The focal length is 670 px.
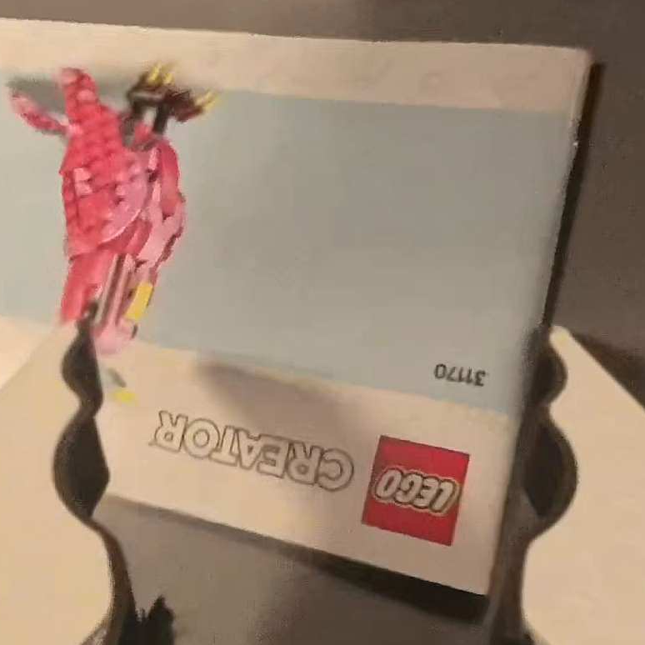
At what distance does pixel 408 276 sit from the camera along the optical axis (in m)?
0.162

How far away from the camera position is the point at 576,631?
6.8cm

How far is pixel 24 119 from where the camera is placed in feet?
0.649

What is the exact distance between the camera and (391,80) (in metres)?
0.177

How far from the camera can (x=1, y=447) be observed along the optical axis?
94 millimetres

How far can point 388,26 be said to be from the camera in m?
0.182

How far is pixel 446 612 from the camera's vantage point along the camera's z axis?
139 mm

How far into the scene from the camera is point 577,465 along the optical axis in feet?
0.303

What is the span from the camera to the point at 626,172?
0.159 m
